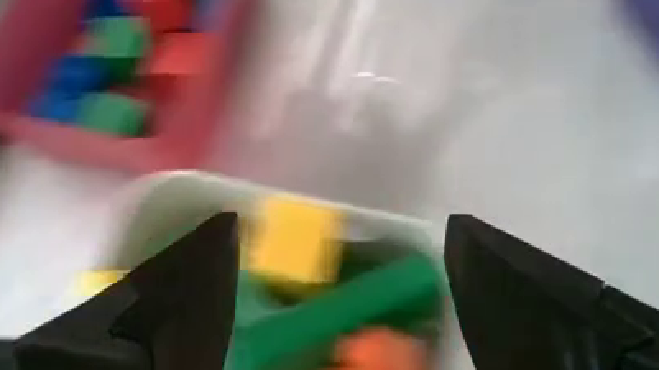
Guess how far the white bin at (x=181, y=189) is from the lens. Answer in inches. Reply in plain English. Measured from the camera, the white bin at (x=181, y=189) is 8.9 inches away.
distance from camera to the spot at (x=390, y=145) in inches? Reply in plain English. From the lens, the spot at (x=390, y=145) is about 12.2 inches away.
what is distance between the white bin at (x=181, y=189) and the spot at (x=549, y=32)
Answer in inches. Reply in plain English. A straight line from the white bin at (x=181, y=189) to the spot at (x=549, y=32) would be 9.7 inches long.
